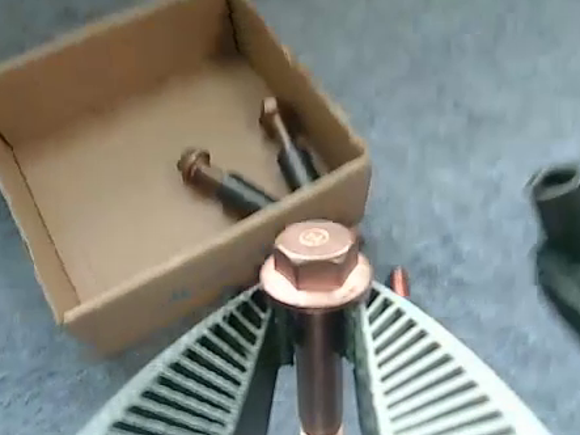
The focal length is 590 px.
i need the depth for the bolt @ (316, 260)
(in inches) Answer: 4.4 in
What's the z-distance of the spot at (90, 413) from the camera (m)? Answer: 0.278 m
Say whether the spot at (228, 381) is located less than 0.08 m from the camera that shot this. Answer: no
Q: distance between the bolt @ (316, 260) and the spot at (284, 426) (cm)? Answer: 18.1 cm
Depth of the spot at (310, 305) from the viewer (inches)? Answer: 4.4 in
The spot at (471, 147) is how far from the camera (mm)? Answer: 336 mm
